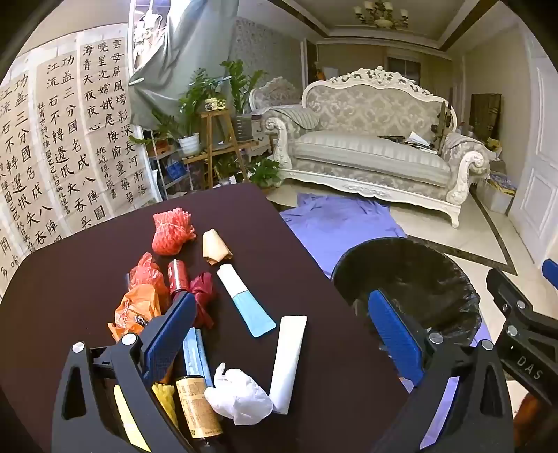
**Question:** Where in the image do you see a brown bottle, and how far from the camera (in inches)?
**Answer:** (199,407), 4.0 inches

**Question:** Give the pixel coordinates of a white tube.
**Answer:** (288,361)

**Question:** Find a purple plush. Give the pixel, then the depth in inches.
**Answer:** I can't see the purple plush here.

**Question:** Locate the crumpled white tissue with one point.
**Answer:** (236,391)

